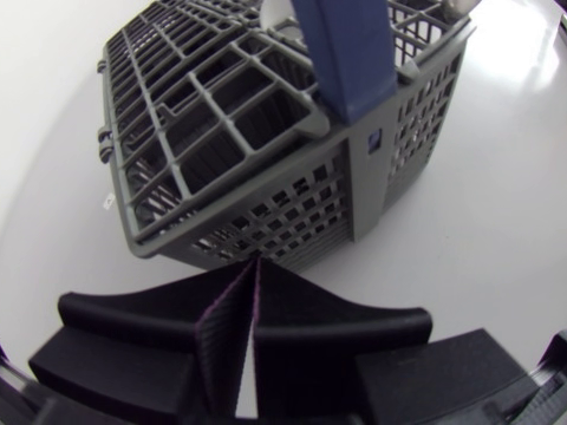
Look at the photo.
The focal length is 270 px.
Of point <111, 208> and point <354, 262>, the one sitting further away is point <111, 208>.
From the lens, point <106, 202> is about 24.9 cm away.
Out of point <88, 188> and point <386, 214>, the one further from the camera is point <88, 188>.
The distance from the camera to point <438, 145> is 17.5 cm.
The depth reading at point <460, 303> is 13.4 cm.
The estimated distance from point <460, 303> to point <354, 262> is 7.6 cm.
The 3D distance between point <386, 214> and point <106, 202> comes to 27.5 cm.
